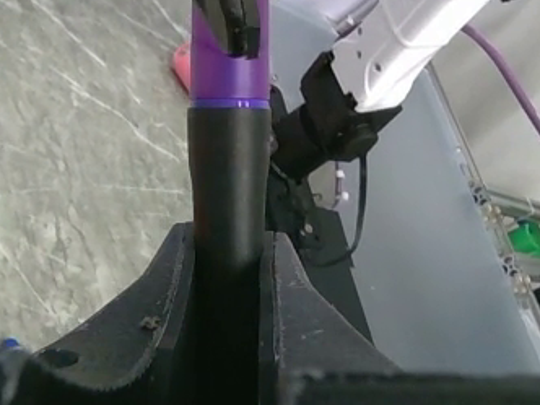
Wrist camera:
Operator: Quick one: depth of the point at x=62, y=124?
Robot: 49.3 cm
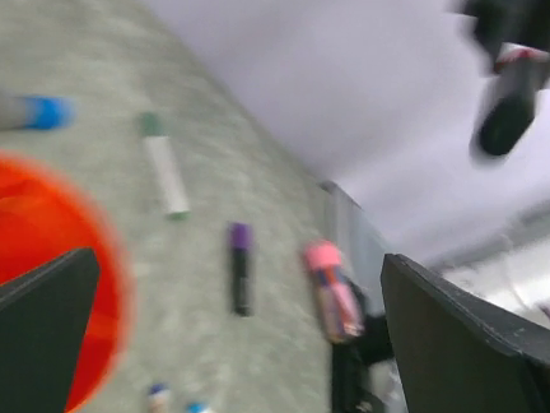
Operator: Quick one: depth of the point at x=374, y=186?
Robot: 86.6 cm
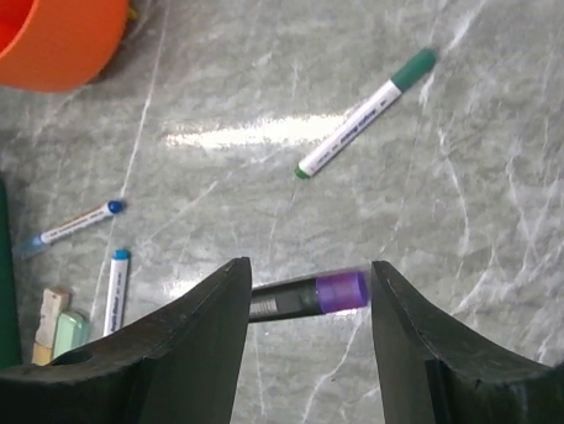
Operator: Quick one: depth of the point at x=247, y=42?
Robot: 36.7 cm
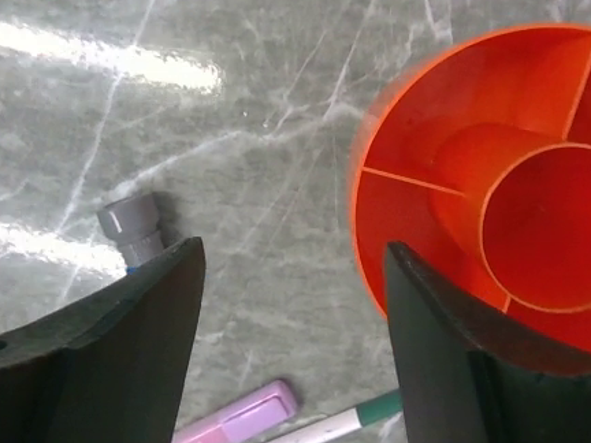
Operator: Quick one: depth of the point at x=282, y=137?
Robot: 31.0 cm
